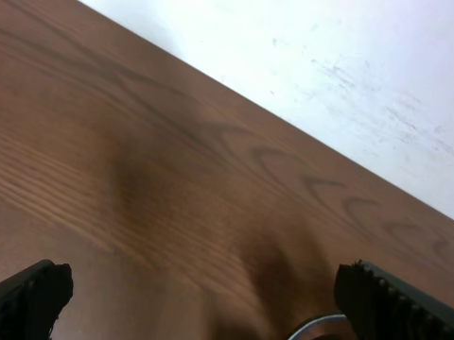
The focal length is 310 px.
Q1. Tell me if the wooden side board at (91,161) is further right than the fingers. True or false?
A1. False

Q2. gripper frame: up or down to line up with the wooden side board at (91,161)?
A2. Down

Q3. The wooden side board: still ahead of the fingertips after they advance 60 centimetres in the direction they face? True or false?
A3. False

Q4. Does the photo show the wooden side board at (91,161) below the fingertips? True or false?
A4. False

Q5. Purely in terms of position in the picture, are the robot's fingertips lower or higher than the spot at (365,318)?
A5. Higher

